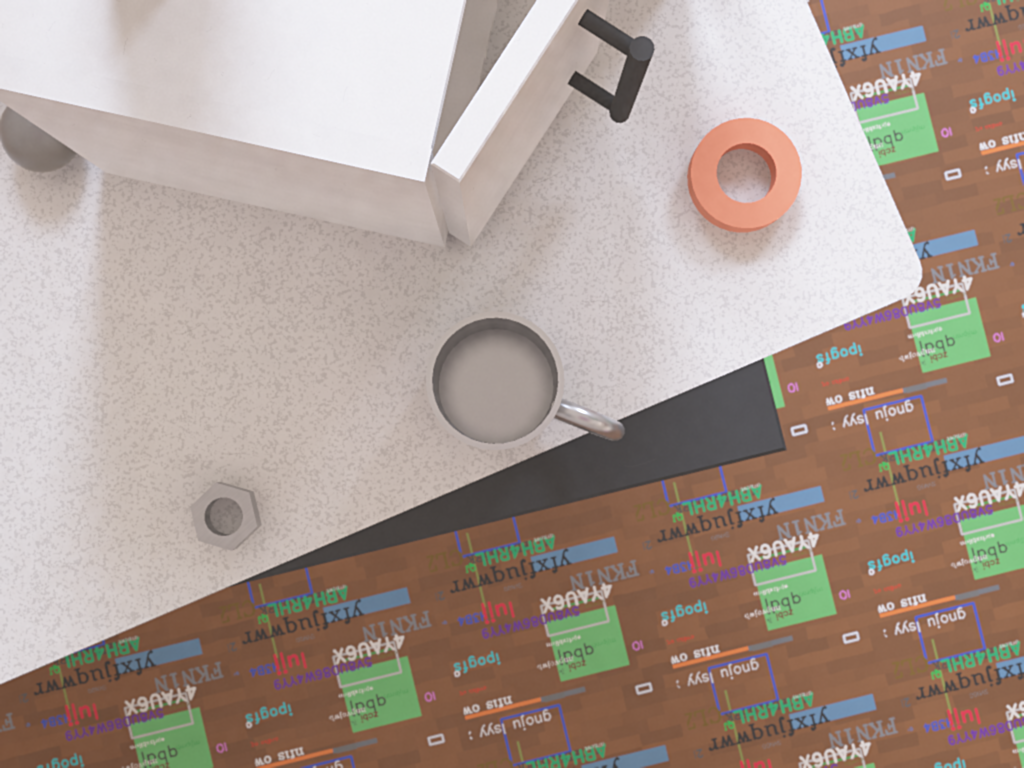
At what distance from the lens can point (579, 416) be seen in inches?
32.68

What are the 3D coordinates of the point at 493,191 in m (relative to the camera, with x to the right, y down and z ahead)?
(-0.009, -0.096, 0.838)

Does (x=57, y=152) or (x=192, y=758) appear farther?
(x=192, y=758)

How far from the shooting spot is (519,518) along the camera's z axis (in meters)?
1.598

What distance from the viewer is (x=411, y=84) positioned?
68.2cm

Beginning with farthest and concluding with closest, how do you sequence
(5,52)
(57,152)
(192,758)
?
(192,758), (57,152), (5,52)

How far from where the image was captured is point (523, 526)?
5.241 feet

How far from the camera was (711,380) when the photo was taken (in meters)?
0.909

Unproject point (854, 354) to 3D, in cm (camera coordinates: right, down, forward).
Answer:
(32.6, -2.8, 160.4)

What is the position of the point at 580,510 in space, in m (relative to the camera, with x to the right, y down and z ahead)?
(0.065, 0.120, 1.598)

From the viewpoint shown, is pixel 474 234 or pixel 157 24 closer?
pixel 157 24

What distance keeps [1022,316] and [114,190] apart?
0.989 m

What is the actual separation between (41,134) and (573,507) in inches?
32.52

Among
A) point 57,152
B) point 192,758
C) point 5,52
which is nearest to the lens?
point 5,52

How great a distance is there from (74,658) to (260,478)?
30.27 inches

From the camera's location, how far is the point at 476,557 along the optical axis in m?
1.596

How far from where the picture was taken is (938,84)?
63.53 inches

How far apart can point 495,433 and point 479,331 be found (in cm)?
5.5

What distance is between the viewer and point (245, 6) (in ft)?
2.241

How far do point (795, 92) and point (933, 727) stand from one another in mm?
868

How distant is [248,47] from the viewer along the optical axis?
2.239 ft

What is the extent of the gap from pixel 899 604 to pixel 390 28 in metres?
1.064

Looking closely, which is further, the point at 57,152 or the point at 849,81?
the point at 849,81
